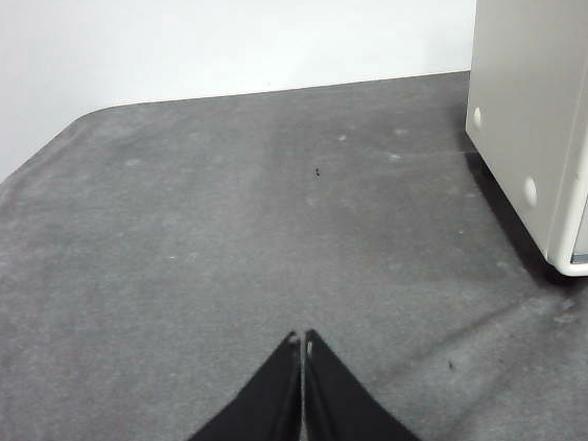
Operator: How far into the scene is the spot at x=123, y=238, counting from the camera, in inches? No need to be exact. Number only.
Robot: 16
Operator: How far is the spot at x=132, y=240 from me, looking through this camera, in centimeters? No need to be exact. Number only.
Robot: 40
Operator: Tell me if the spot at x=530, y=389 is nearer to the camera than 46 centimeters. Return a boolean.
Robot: True
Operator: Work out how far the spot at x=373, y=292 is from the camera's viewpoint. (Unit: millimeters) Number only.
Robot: 308
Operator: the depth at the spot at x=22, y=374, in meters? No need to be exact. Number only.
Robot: 0.28
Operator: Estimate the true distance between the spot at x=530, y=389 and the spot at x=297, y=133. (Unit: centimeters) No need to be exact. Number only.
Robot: 39
